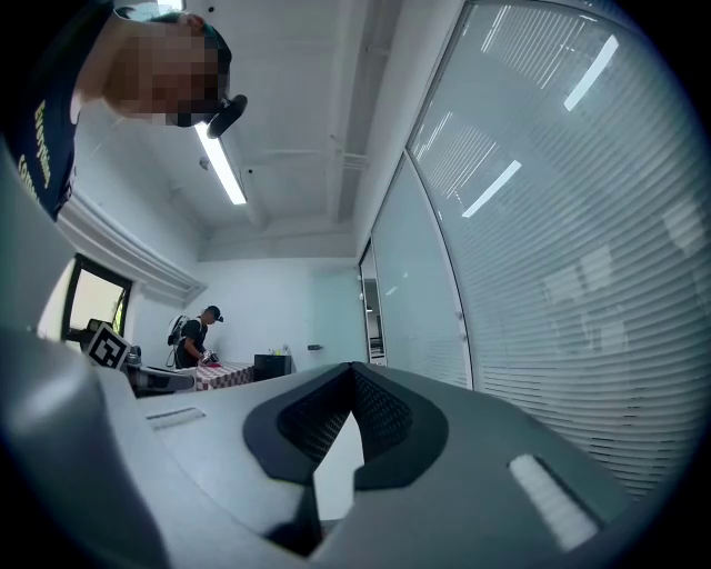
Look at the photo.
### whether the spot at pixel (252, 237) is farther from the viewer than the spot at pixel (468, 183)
Yes

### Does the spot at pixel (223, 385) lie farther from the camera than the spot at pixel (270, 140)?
No

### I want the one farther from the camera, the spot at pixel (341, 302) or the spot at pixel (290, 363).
spot at pixel (341, 302)

